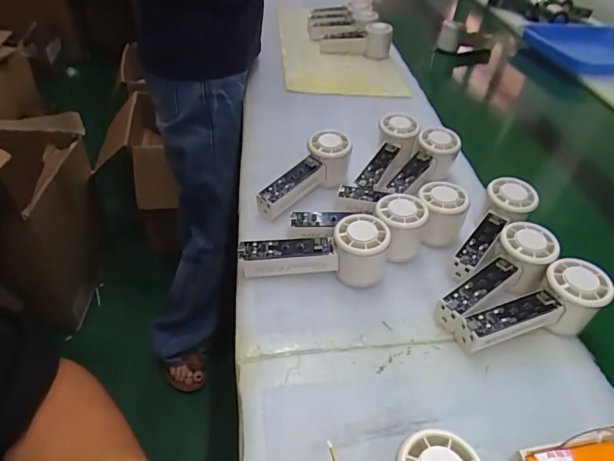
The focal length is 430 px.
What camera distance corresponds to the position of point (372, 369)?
15.32 inches

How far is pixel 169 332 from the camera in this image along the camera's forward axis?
1.142m

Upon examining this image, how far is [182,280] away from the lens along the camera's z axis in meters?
1.060

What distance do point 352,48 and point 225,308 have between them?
0.686 metres

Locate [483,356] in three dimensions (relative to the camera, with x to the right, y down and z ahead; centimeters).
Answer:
(16.8, 12.0, 41.1)

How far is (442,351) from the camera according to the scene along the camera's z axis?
1.357ft

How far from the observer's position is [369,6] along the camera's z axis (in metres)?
1.075

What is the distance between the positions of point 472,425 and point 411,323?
4.11 inches

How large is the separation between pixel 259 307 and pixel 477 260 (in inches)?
9.42

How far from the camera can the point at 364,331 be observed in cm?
42.2

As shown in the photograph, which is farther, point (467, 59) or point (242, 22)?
point (467, 59)

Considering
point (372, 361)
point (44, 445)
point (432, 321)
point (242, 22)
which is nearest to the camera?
point (44, 445)

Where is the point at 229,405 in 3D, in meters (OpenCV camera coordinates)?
(-0.200, 0.454, 1.115)

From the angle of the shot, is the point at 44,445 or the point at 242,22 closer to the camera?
the point at 44,445

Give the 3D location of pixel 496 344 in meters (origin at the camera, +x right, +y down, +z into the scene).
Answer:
(0.186, 0.111, 0.422)

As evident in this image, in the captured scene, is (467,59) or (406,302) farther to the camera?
(467,59)

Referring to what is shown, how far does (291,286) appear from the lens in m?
0.460

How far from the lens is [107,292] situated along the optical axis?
1319 mm

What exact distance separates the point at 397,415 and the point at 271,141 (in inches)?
23.58

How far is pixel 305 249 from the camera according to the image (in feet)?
1.451

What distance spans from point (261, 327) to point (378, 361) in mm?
114

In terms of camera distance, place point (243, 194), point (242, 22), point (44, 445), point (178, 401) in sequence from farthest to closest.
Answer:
1. point (178, 401)
2. point (242, 22)
3. point (243, 194)
4. point (44, 445)

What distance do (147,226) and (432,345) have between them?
1.307 metres
